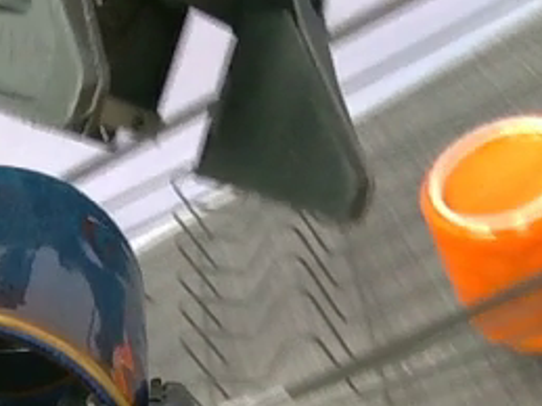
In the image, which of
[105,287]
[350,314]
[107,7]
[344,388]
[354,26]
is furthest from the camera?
[354,26]

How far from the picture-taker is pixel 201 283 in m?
0.627

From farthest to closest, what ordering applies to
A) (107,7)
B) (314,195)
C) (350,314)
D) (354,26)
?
(354,26) > (350,314) > (107,7) > (314,195)

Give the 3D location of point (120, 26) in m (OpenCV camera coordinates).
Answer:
(-0.049, -0.057, 0.267)

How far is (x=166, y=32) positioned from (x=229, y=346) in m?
0.331

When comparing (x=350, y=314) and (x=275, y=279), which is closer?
(x=350, y=314)

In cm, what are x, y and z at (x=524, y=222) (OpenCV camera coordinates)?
(11.1, 1.0, 38.3)

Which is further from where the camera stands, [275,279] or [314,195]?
[275,279]

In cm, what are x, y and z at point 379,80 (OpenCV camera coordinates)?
(8.9, -10.1, 72.6)

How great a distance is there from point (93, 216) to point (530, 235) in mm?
271

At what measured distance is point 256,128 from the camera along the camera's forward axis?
0.256 meters

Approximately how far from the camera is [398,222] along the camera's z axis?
1.896ft

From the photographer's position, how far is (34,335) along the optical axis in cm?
11.4

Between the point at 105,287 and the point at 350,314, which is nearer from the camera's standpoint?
the point at 105,287

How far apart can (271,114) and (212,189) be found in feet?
1.496

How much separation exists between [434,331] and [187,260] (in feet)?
1.009

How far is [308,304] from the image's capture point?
563 mm

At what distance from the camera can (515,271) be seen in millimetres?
396

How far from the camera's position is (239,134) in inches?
10.27

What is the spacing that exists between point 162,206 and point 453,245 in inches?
14.40

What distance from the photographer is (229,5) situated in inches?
10.98

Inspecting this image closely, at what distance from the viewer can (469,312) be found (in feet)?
1.230

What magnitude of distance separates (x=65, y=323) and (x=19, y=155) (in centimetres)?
61.5
